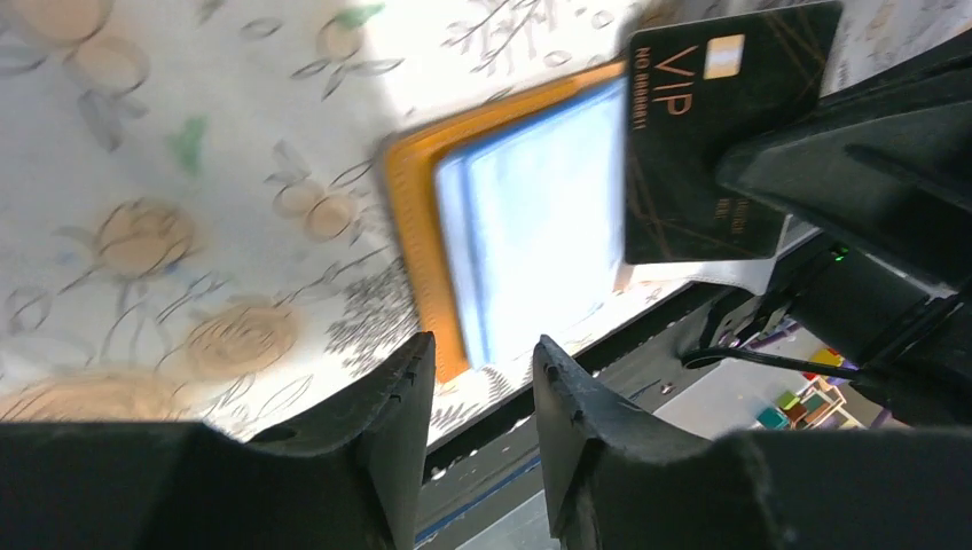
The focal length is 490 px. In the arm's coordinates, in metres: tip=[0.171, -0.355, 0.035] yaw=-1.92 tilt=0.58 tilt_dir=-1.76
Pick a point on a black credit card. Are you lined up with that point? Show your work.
Black credit card: at (716, 126)
Where the gripper would land: (449, 302)
Error right in the image ≈ 0.084 m
Error up in the image ≈ 0.048 m
Image right, in the arm's axes = (cos(yaw), sin(yaw)) = (cos(-1.92), sin(-1.92)) = (-0.342, -0.940)
Image up, in the arm's axes = (-sin(yaw), cos(yaw)) = (0.940, -0.342)
Move = error right * image right + error up * image up = 0.084 * (-0.342, -0.940) + 0.048 * (0.940, -0.342) = (0.016, -0.095) m
New position = tip + move = (0.171, -0.355) + (0.016, -0.095) = (0.187, -0.450) m
Distance to move = sqrt(0.016^2 + (-0.095)^2) = 0.096 m
Lined up (within 0.02 m)? 0.096 >= 0.02, so no
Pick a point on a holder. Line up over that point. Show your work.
Holder: at (418, 218)
Where the gripper would land: (449, 302)
Error right in the image ≈ -0.005 m
Error up in the image ≈ 0.035 m
Image right, in the arm's axes = (cos(yaw), sin(yaw)) = (cos(-1.92), sin(-1.92)) = (-0.342, -0.940)
Image up, in the arm's axes = (-sin(yaw), cos(yaw)) = (0.940, -0.342)
Move = error right * image right + error up * image up = -0.005 * (-0.342, -0.940) + 0.035 * (0.940, -0.342) = (0.035, -0.007) m
New position = tip + move = (0.171, -0.355) + (0.035, -0.007) = (0.206, -0.362) m
Distance to move = sqrt(0.035^2 + (-0.007)^2) = 0.036 m
Lined up already (within 0.02 m)? 0.036 >= 0.02, so no
